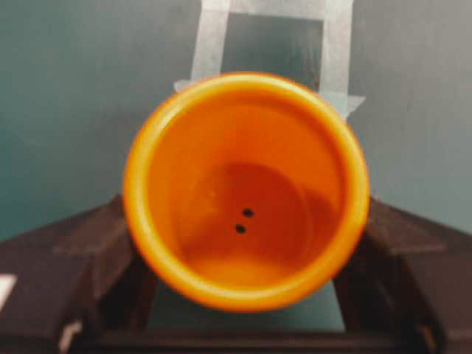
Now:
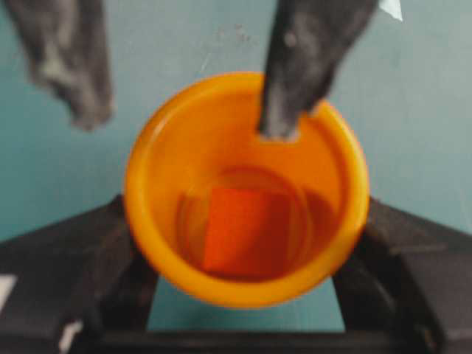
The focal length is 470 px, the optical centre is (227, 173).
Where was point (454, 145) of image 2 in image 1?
out of view
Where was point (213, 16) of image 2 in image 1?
out of view
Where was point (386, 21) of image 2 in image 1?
out of view
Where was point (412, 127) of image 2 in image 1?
out of view
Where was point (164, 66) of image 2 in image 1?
out of view
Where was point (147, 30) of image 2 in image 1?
out of view
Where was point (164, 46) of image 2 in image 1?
out of view
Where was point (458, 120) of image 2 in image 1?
out of view
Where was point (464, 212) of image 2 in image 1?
out of view
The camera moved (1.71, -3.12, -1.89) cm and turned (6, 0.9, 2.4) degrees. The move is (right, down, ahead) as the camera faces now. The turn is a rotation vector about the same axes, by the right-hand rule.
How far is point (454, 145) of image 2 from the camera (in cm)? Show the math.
Match in image 1: out of view, so can't triangulate
Estimated depth ≈ 22.7 cm
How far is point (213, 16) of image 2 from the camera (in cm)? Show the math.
Match in image 1: out of view, so can't triangulate
Estimated depth ≈ 25.7 cm
